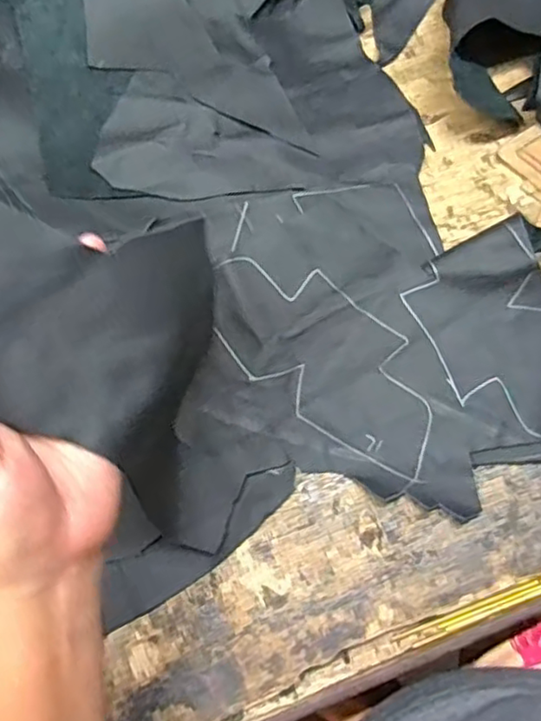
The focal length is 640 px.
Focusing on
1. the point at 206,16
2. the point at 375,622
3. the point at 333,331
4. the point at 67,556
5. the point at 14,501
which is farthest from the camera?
the point at 206,16

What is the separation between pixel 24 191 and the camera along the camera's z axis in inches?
17.31

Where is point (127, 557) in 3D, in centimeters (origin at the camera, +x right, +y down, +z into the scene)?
(-8.5, 11.8, 39.2)

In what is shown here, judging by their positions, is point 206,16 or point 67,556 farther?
point 206,16

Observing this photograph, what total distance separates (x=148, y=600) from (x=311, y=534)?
0.105 metres

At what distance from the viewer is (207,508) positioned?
1.297 ft

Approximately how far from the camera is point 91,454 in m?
0.272

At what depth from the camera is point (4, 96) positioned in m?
0.453

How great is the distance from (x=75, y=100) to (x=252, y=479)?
296mm

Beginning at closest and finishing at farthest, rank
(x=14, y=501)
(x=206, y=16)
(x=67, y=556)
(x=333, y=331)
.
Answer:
(x=14, y=501)
(x=67, y=556)
(x=333, y=331)
(x=206, y=16)

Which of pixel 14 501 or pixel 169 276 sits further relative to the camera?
pixel 169 276

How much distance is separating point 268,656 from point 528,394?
229 mm

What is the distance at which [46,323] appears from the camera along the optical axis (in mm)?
261

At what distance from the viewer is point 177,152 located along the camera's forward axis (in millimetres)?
454

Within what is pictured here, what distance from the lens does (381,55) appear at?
0.491 m

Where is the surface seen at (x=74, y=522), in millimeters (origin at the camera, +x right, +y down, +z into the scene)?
(-76, 63, 257)

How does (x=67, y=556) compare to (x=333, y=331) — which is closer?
(x=67, y=556)

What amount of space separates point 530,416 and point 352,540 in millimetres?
139

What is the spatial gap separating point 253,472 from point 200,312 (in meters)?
0.129

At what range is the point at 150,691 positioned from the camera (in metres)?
0.379

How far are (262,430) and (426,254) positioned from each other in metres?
0.167

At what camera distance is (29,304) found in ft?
0.839

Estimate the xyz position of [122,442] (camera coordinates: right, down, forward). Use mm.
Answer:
(-63, 35, 283)
